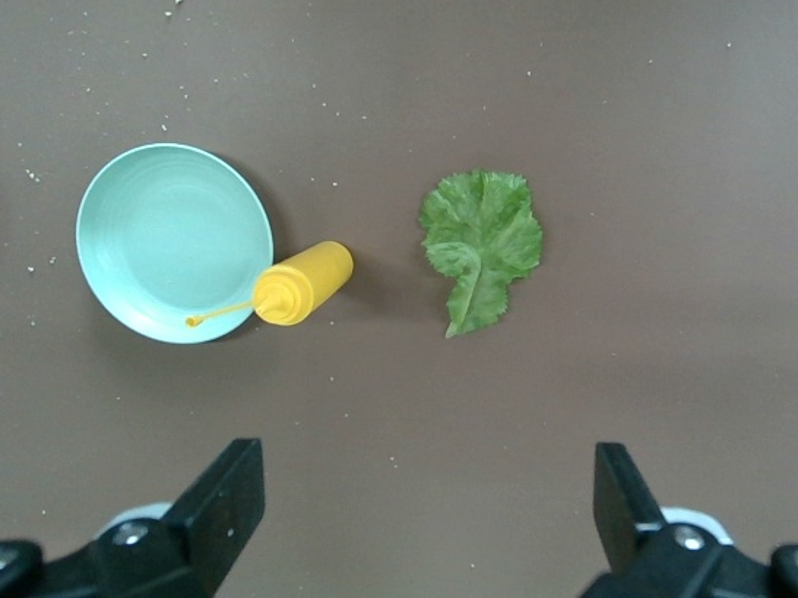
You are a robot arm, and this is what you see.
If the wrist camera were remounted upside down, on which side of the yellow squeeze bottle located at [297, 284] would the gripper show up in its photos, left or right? left
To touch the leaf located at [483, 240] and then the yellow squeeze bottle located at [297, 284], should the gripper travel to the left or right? left
